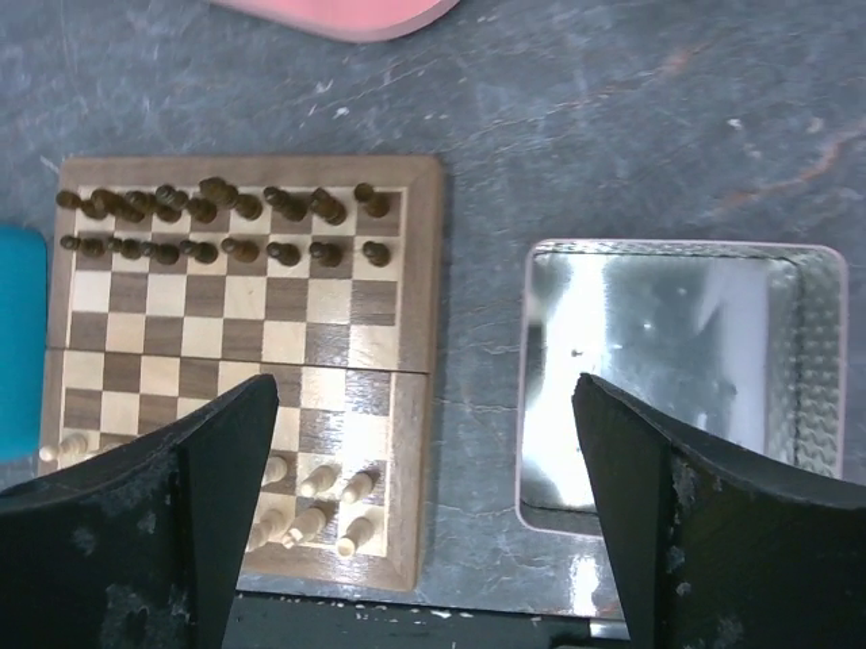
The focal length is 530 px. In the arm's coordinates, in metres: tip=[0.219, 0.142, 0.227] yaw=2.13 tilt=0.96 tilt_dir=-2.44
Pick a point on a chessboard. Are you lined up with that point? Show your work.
Chessboard: at (160, 325)
Going straight down, the gripper lands at: (485, 371)
Offset right in the image ≈ -0.229 m
Offset up in the image ≈ 0.034 m
Image right, in the arm's axes = (cos(yaw), sin(yaw)) = (cos(2.13), sin(2.13)) = (-0.531, 0.848)
Image up, in the arm's axes = (-sin(yaw), cos(yaw)) = (-0.848, -0.531)
Move = offset right · image right + offset up · image up = -0.229 · (-0.531, 0.848) + 0.034 · (-0.848, -0.531) = (0.093, -0.212) m
New position = tip + move = (0.219, 0.142) + (0.093, -0.212) = (0.312, -0.070) m
Distance to move = √(0.093² + (-0.212)²) = 0.232 m
Lined up (within 0.02 m)? 0.232 ≥ 0.02, so no
